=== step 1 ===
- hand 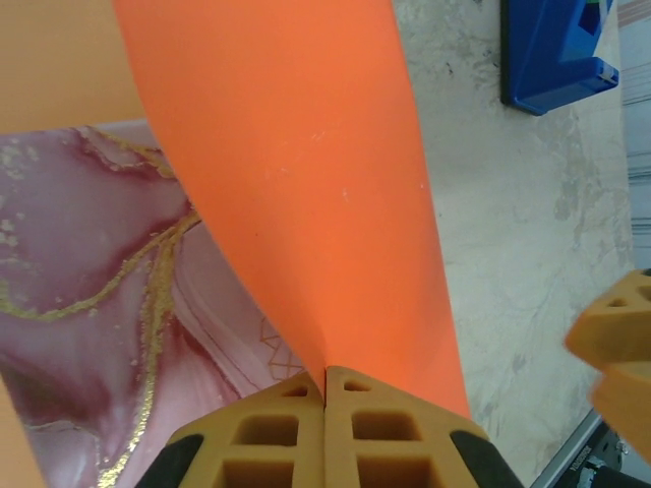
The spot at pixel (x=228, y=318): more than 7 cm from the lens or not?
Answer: Yes
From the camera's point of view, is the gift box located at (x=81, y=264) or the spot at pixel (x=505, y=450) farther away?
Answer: The spot at pixel (x=505, y=450)
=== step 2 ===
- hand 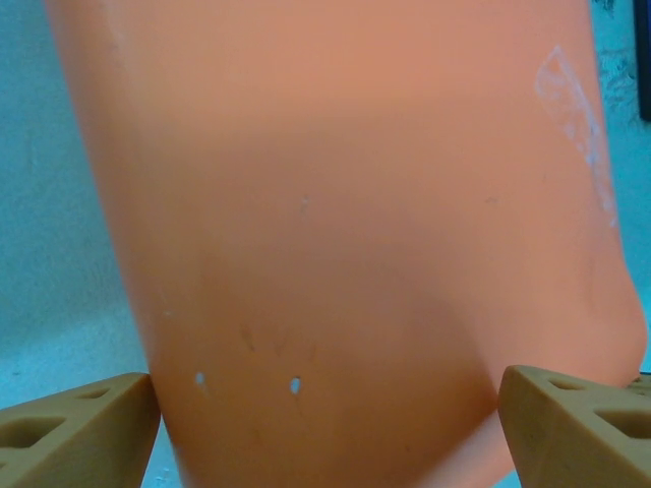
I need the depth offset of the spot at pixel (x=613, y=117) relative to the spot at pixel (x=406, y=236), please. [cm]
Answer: 17.0 cm
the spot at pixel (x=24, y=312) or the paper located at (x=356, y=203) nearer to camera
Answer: The paper located at (x=356, y=203)
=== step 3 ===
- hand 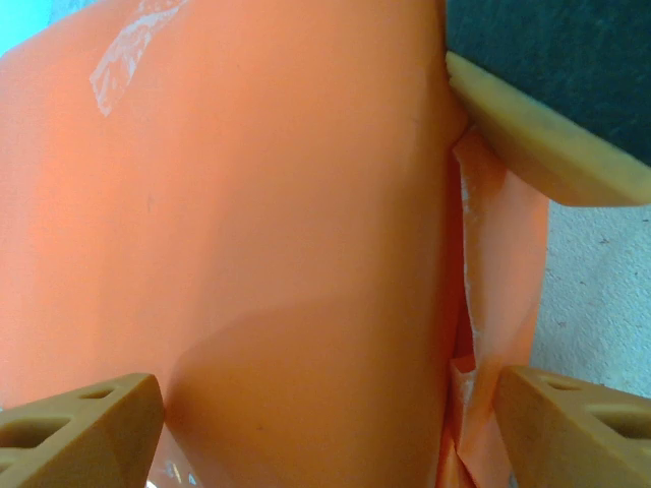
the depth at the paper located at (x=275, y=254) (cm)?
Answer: 8.5 cm
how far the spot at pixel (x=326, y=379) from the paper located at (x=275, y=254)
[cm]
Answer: 2.8 cm
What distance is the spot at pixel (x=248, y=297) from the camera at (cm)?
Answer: 8.7 cm
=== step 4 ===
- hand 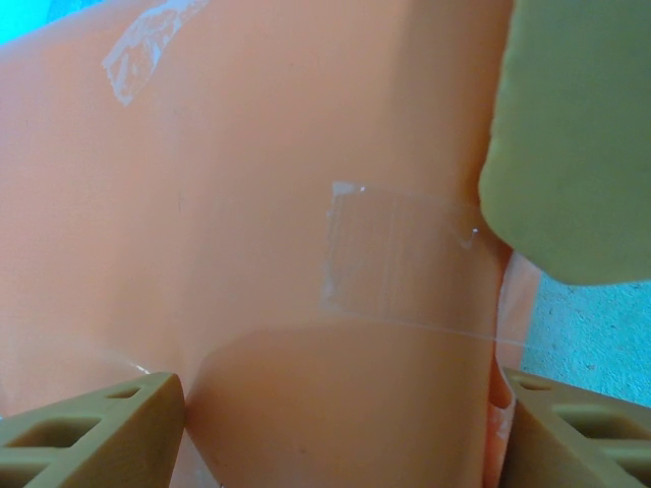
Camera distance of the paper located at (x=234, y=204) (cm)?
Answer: 9.4 cm
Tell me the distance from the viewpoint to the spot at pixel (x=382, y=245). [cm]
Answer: 7.9 cm
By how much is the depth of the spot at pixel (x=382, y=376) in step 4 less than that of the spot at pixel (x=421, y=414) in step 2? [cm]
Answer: 2.2 cm
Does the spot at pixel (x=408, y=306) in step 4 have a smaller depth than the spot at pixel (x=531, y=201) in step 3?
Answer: Yes
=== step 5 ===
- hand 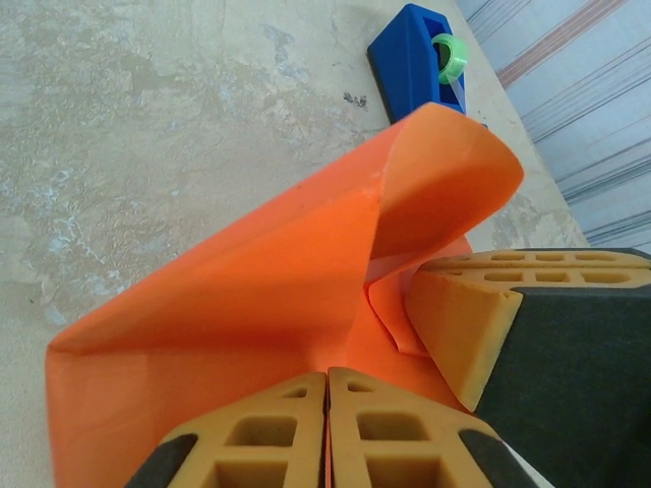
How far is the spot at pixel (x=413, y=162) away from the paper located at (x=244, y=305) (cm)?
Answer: 4.2 cm
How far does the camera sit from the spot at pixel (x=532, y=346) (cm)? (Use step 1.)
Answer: 36.4 cm
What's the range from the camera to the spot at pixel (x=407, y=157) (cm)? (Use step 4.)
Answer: 7.9 cm
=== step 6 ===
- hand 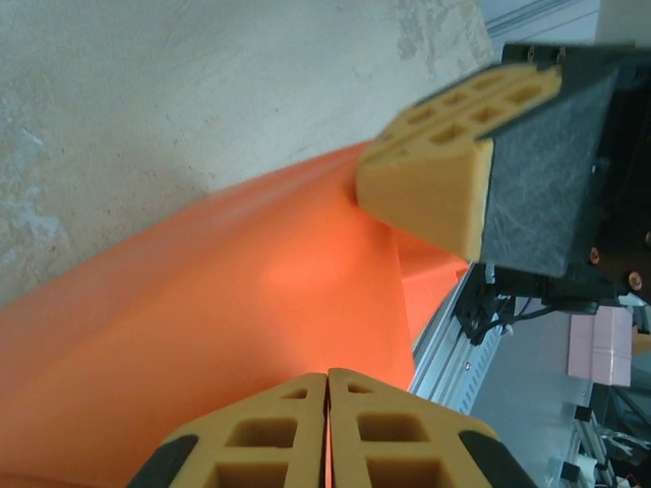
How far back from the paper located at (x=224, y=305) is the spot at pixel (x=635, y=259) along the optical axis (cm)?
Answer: 3.5 cm
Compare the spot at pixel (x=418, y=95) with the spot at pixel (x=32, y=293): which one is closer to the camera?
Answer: The spot at pixel (x=32, y=293)
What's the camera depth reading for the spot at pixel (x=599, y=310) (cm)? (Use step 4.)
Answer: 10.9 cm
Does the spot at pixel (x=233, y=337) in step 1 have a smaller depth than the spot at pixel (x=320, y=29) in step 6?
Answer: Yes
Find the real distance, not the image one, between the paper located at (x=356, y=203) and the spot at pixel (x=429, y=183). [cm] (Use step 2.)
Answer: 2.1 cm
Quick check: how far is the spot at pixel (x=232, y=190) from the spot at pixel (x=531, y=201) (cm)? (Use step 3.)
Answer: 7.3 cm
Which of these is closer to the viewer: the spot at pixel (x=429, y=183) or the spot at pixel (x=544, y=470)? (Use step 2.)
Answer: The spot at pixel (x=544, y=470)
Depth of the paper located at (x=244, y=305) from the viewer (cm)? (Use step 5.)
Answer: 7.2 cm
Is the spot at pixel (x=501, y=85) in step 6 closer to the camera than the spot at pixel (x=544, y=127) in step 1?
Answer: Yes
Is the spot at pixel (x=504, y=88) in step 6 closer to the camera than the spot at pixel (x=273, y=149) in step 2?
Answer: No
